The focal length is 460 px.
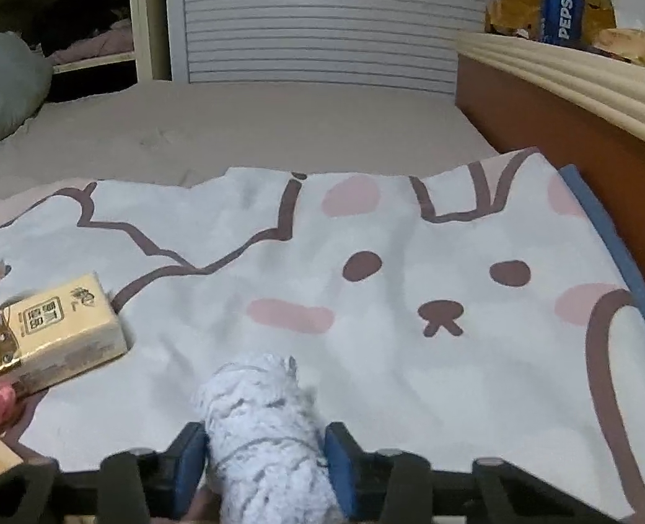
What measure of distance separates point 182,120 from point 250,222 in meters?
0.411

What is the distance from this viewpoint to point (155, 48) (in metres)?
0.880

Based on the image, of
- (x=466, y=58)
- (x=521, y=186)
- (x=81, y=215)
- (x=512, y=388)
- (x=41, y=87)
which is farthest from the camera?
(x=41, y=87)

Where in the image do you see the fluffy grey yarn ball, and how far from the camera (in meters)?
(269, 459), 0.112 meters

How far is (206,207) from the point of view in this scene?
346 mm

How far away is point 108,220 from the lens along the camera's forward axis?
1.135 feet

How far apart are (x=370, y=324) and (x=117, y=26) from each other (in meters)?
1.085

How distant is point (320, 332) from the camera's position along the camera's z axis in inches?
8.93

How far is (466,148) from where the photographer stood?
1.698ft

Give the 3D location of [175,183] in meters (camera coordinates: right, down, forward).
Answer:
(-0.139, -0.078, 0.424)

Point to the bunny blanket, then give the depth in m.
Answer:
(383,274), 0.251 m

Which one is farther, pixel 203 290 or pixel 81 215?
pixel 81 215

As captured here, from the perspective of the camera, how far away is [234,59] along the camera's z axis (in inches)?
35.62

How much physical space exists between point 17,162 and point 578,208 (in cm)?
66.9

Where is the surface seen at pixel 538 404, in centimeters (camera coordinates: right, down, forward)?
(9.0, 5.5, 16.9)

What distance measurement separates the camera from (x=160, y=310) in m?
0.238

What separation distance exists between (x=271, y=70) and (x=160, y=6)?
0.965 ft

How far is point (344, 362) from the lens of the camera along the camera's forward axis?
208 mm

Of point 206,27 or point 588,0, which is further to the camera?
point 206,27
